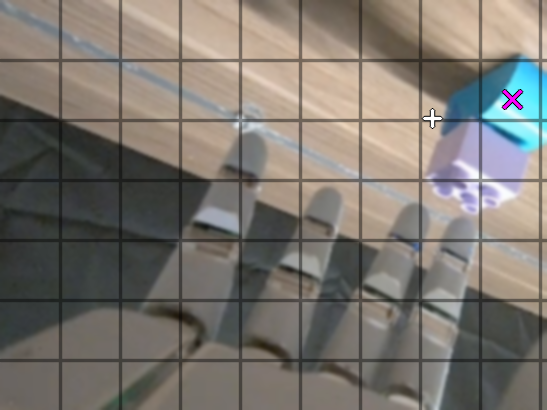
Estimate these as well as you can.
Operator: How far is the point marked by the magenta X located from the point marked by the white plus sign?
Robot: 7.2 cm
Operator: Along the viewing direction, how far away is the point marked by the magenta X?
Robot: 15.8 cm
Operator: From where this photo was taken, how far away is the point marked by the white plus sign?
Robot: 23.0 cm
